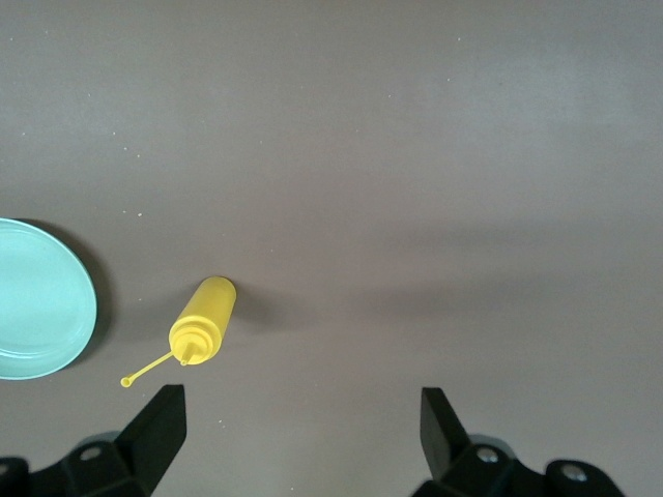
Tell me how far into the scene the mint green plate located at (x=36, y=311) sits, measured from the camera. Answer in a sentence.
I'd estimate 19 inches.
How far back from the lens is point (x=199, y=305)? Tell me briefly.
16 inches.
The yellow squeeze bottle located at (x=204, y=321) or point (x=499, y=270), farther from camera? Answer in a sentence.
Point (x=499, y=270) is deeper.
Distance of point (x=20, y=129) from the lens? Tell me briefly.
Looks like 18 inches.
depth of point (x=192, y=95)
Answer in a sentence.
I'd estimate 18 inches.
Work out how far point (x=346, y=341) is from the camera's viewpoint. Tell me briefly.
Around 21 inches.
